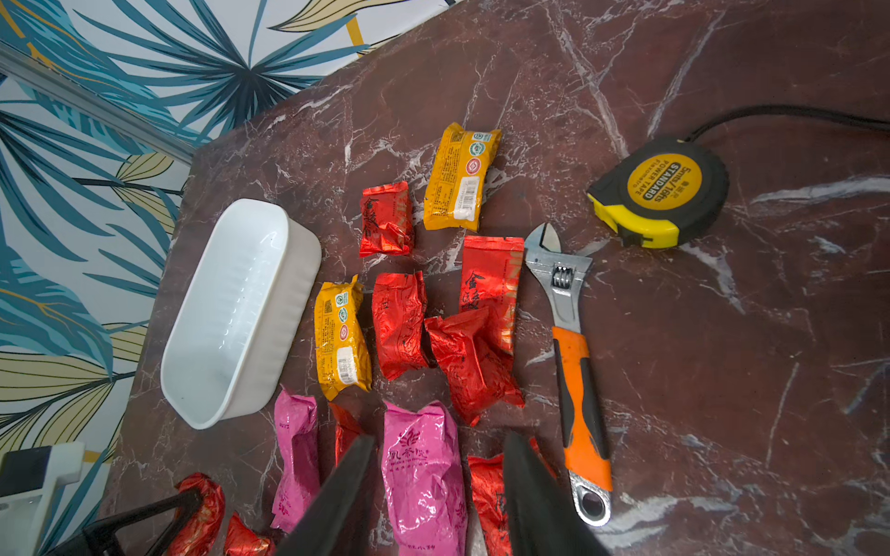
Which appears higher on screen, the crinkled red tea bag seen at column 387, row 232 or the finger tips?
In the picture, the crinkled red tea bag seen at column 387, row 232 appears higher than the finger tips.
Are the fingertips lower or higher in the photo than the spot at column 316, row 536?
The fingertips are higher in the photo.
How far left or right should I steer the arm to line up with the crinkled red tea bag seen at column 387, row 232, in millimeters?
For the crinkled red tea bag seen at column 387, row 232: 53 millimetres left.
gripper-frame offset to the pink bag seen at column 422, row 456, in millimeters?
It needs 12 millimetres left, 131 millimetres down and 90 millimetres forward.
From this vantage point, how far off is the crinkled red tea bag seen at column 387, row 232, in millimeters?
Estimated at 318 millimetres.
